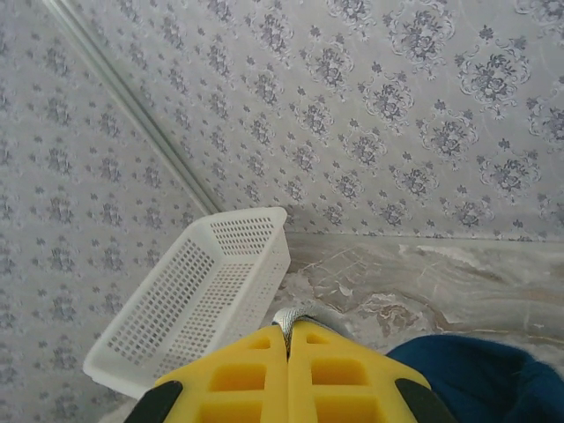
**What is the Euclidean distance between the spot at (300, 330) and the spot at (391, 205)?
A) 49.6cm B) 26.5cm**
A)

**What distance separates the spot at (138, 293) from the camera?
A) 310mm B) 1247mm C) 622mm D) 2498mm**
C)

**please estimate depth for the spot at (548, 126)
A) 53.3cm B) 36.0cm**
B)

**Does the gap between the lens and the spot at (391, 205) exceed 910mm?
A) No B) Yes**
A)

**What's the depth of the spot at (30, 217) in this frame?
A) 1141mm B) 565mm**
B)

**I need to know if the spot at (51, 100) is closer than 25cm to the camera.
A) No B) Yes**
A)

